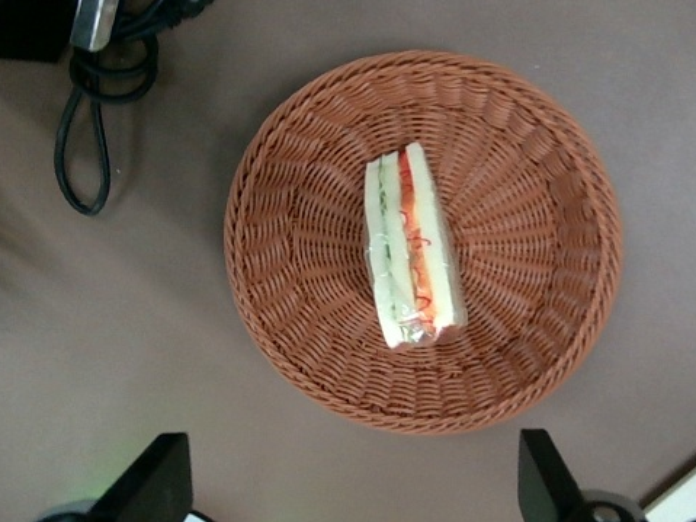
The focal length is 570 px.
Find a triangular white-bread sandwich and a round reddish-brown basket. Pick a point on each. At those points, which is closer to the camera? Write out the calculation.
Triangular white-bread sandwich: pixel (416, 284), depth ~ 36.3 cm
Round reddish-brown basket: pixel (519, 172), depth ~ 43.4 cm
Depths: 36.3 < 43.4
Closer: triangular white-bread sandwich
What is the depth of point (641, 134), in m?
0.43
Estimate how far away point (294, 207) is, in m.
0.46
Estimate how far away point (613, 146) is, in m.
0.44
